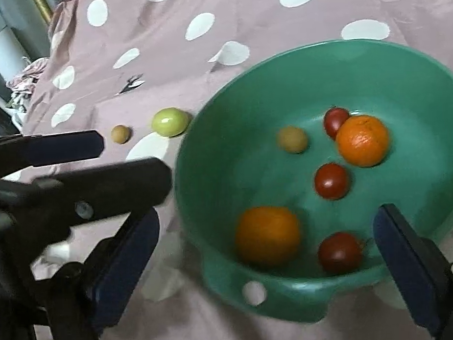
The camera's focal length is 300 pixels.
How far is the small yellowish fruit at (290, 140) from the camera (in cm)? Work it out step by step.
Physical size: about 2.8 cm
Edge pixels: (276, 140), (308, 140)
Size in pixels = 308 - 276 = 32 px
Depth = focal length * physical size / size in pixels = 300 * 2.8 / 32 = 26.2 cm
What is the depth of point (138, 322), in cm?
16.8
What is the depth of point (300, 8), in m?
0.488
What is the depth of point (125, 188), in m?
0.090
